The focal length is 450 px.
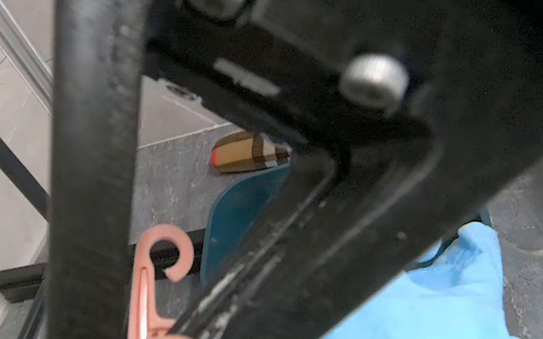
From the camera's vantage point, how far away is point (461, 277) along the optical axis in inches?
12.29

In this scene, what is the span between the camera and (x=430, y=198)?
2.52 inches

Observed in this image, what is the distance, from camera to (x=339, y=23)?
56 millimetres

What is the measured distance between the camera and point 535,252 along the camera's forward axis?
42.7 centimetres

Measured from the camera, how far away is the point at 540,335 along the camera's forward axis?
1.242 ft

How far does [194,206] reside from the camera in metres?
0.62

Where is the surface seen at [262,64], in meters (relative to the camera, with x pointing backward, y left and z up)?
(-0.059, 0.002, 0.012)

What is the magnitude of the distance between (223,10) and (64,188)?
2.7cm

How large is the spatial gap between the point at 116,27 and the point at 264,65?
0.02 metres

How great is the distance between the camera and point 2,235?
2.152ft

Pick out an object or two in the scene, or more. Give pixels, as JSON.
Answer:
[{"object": "salmon-pink plastic hanger", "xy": [144, 283]}]

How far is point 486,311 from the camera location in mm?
265

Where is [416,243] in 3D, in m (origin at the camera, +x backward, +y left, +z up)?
(-0.065, -0.018, -0.009)
